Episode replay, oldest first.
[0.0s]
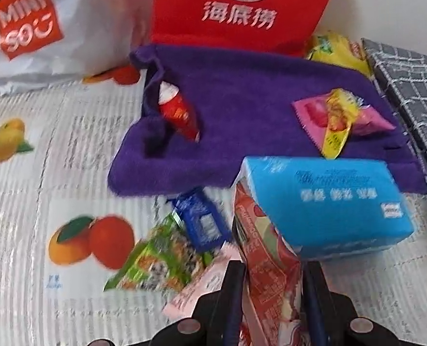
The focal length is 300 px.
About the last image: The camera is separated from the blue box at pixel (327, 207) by 0.225 metres.
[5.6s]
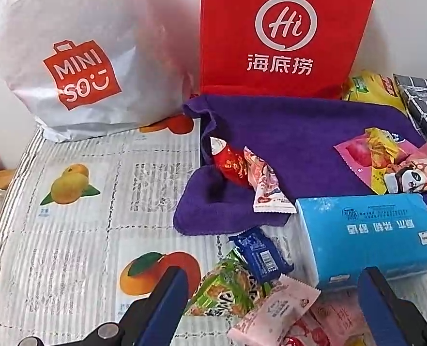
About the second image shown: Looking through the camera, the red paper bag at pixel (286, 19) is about 0.352 metres away.
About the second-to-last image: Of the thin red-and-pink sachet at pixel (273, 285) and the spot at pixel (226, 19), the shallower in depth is the thin red-and-pink sachet at pixel (273, 285).
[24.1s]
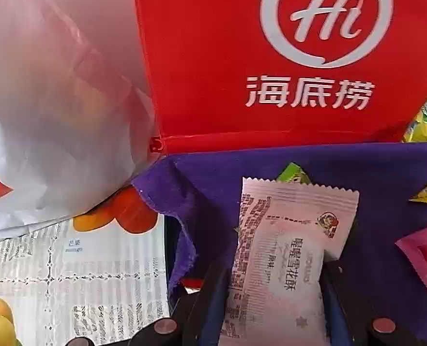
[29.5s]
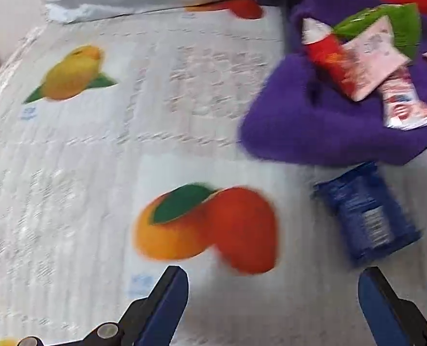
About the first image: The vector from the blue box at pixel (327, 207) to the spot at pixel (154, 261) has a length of 0.139 metres.
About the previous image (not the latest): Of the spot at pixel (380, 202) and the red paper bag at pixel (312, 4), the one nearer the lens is the red paper bag at pixel (312, 4).
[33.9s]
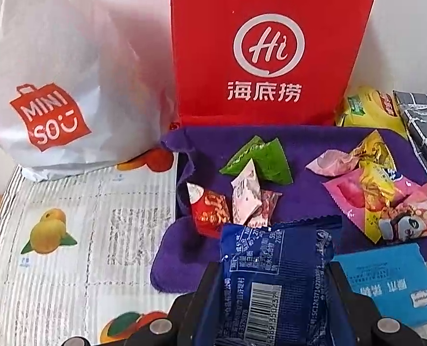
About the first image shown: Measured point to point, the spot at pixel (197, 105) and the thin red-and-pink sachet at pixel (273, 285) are 0.287 metres apart.
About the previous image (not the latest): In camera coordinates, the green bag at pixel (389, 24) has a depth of 0.199 metres.
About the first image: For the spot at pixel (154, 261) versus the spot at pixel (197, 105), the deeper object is the spot at pixel (197, 105).
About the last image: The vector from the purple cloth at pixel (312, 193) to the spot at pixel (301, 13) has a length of 0.222 metres.
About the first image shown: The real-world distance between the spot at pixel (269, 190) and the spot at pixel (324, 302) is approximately 0.152 metres.
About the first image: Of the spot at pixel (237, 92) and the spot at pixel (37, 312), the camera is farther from the spot at pixel (237, 92).
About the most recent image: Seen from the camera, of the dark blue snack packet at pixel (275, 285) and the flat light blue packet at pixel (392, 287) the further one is the flat light blue packet.
